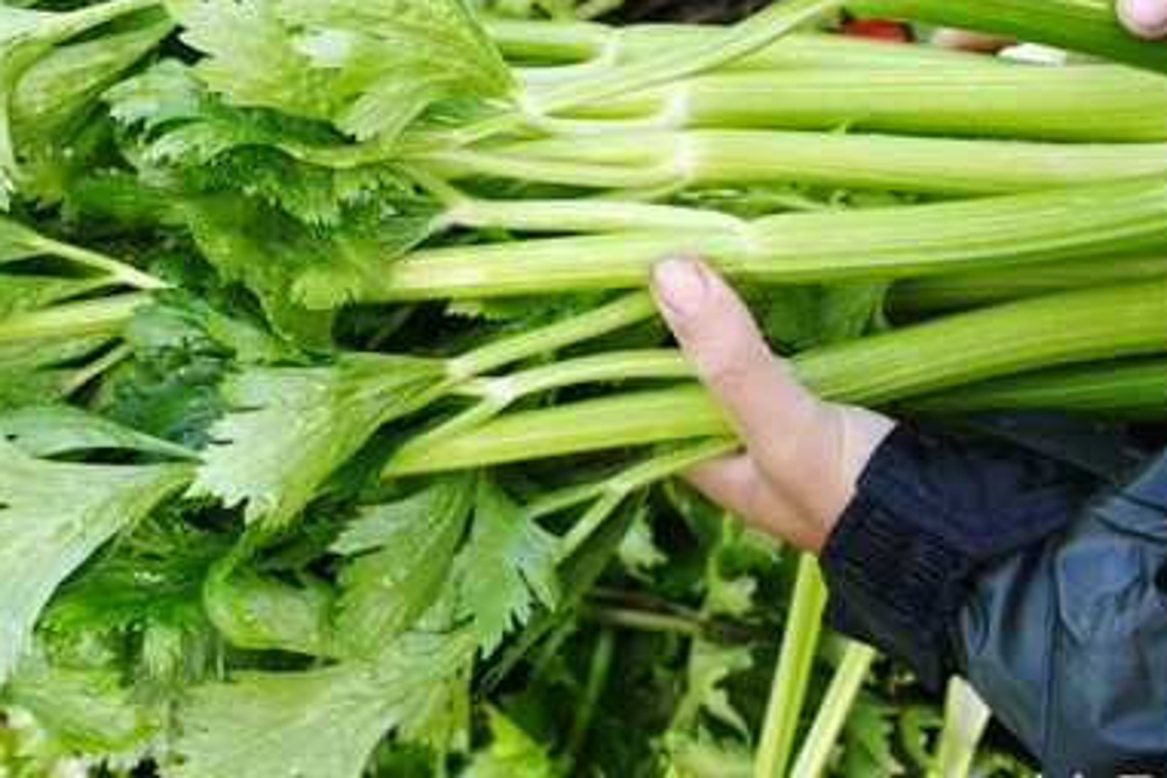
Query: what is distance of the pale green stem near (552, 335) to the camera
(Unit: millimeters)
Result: Looks like 985 millimeters.
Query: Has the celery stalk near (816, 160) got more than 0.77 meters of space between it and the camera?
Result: Yes
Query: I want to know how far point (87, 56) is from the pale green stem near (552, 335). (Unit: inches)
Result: Best guess: 7.3 inches.
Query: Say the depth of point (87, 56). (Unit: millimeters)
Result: 957 millimeters or so.
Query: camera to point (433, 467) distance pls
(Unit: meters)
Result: 0.987 meters.
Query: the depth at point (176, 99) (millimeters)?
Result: It's roughly 920 millimeters from the lens.
